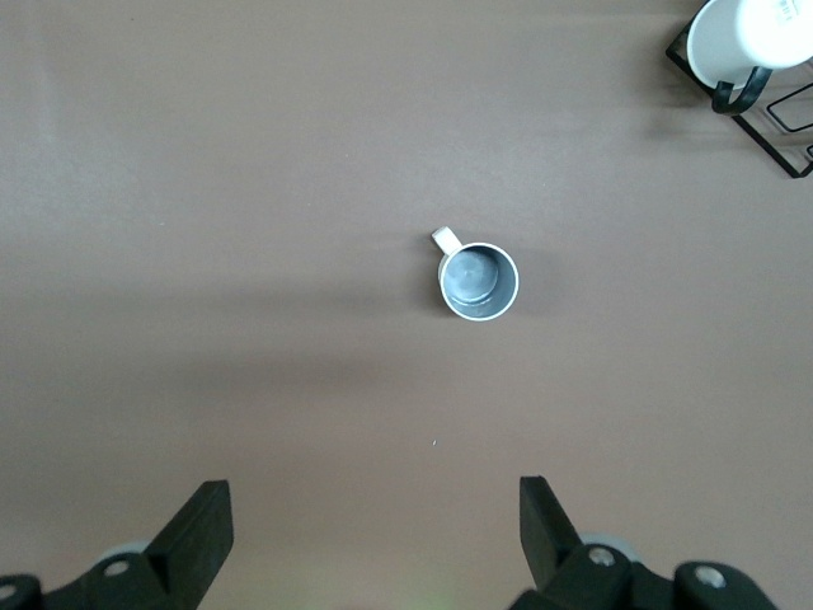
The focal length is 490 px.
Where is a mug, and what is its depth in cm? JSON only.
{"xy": [741, 41], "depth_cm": 43.3}
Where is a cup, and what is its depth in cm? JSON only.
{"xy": [478, 276], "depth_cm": 60.3}
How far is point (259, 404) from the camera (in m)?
0.645
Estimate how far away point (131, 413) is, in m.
0.649
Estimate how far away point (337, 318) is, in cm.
62.5
